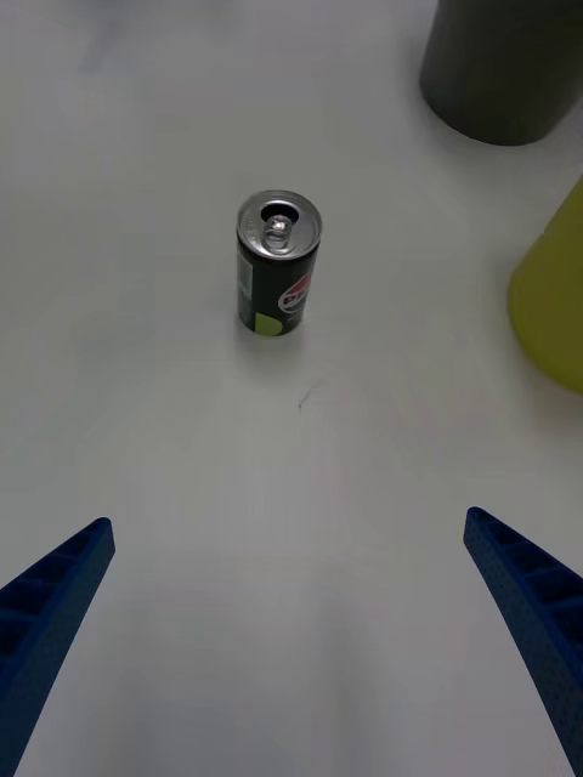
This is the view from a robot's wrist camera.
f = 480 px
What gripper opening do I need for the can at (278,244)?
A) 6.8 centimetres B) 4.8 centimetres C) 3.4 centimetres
B

